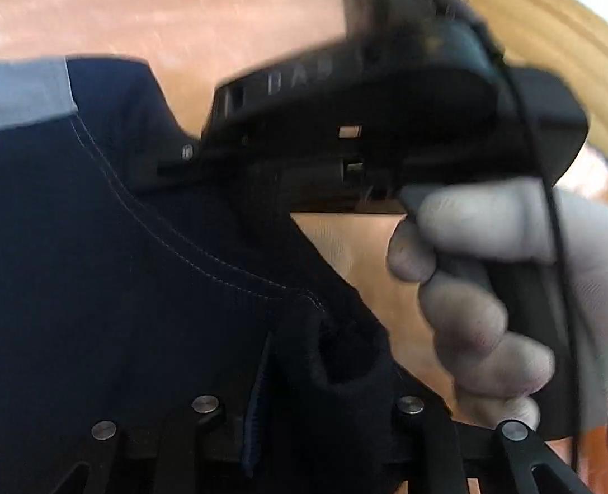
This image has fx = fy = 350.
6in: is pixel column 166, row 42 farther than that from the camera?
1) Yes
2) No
1

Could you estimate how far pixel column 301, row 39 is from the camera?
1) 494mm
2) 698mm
1

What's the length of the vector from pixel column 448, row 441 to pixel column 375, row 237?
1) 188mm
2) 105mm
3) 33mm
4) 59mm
1

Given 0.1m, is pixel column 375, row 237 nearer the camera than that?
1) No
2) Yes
1

